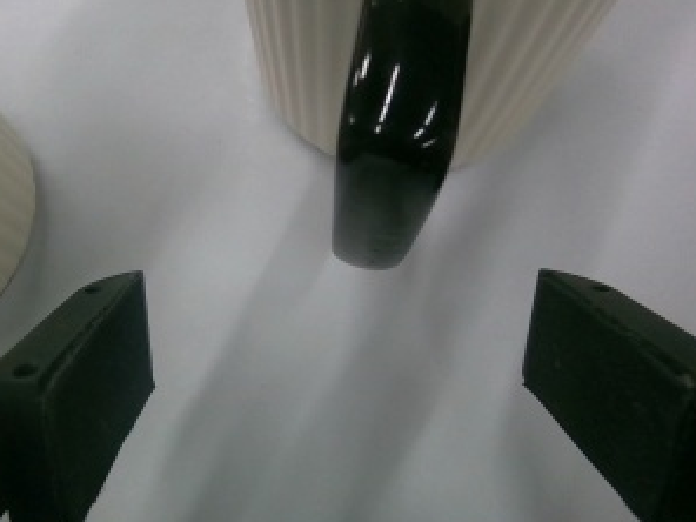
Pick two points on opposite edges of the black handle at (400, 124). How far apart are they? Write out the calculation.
True size ≈ 1.4 cm
Opposite edges: (343, 117), (457, 131)
Size in pixels = sqrt((457 - 343)^2 + (131 - 117)^2) = 115 px
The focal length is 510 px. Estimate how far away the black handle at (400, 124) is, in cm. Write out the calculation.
Distance = focal length * true size / size in pixels = 510 * 1.4 / 115 = 6.2 cm
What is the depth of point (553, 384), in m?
0.09
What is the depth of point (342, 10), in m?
0.09
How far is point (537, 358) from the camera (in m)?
0.09
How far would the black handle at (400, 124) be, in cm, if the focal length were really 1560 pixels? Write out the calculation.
Distance = focal length * true size / size in pixels = 1560 * 1.4 / 115 = 19.0 cm
